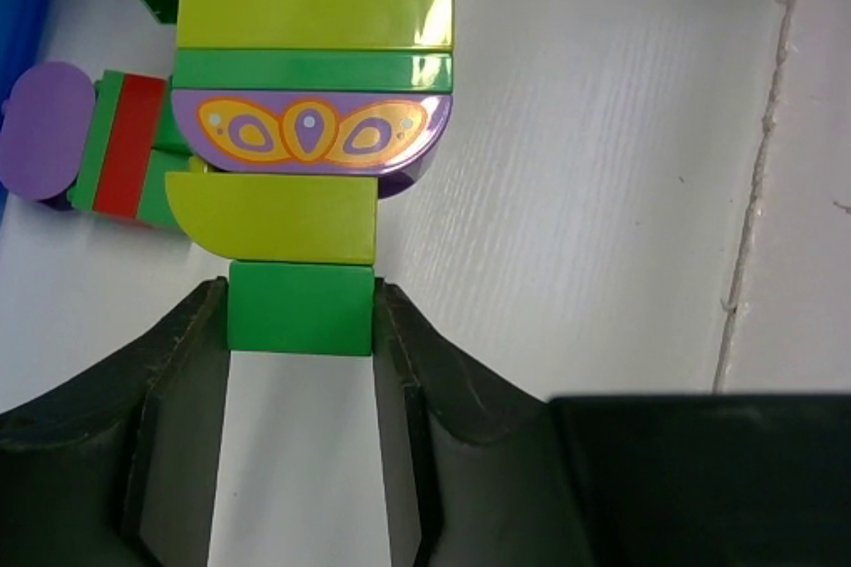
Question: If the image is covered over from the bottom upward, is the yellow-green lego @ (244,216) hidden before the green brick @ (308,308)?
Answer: no

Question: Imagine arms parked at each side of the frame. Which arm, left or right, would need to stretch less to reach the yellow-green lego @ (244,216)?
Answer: left

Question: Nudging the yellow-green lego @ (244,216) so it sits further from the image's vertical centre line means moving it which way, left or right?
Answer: left

